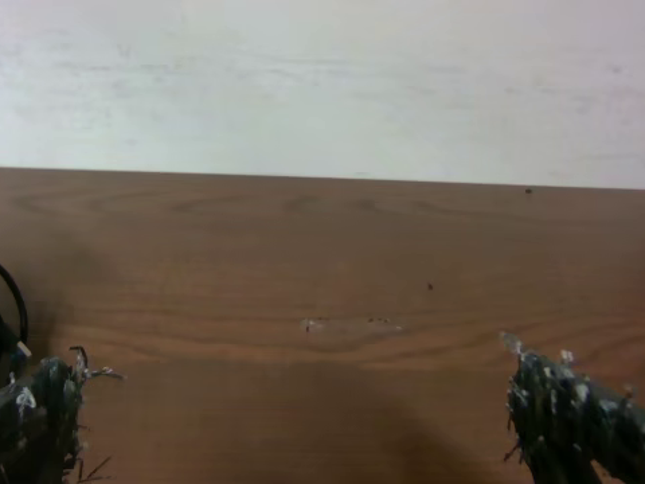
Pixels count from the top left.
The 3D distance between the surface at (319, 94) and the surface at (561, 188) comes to 0.374 m.
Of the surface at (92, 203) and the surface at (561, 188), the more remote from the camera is the surface at (561, 188).
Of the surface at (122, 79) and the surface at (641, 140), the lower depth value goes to the surface at (122, 79).
